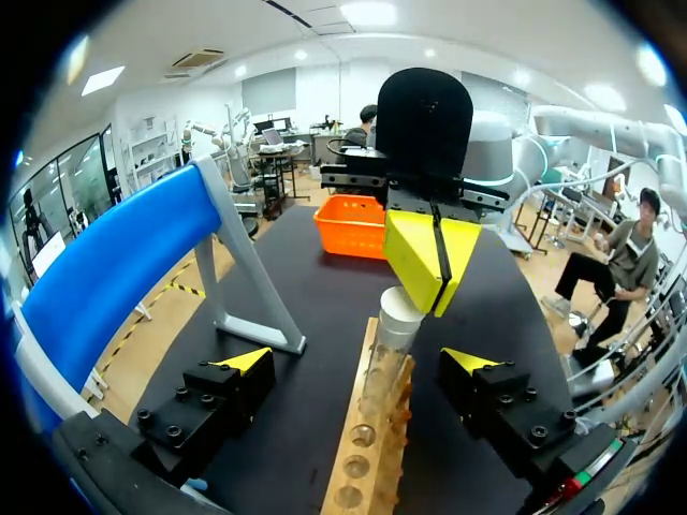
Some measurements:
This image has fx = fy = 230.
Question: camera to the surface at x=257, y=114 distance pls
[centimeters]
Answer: 447 centimeters

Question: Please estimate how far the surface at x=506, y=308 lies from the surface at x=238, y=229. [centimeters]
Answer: 47 centimeters

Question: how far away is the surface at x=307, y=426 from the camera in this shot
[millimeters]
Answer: 224 millimeters

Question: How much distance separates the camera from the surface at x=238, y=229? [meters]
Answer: 0.20 meters

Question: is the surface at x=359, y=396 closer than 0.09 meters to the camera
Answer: no

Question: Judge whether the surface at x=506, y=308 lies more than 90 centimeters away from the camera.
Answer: no

